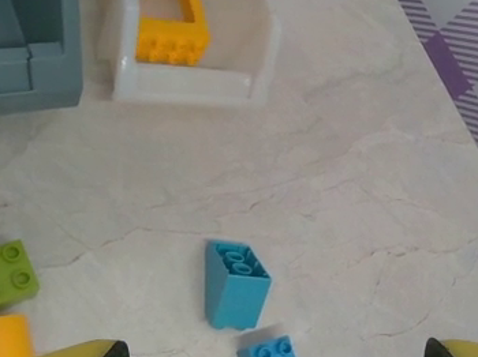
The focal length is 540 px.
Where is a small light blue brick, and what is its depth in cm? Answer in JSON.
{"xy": [236, 282], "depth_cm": 34.1}
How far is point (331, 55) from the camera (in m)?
0.545
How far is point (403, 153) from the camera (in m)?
0.532
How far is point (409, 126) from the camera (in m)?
0.555
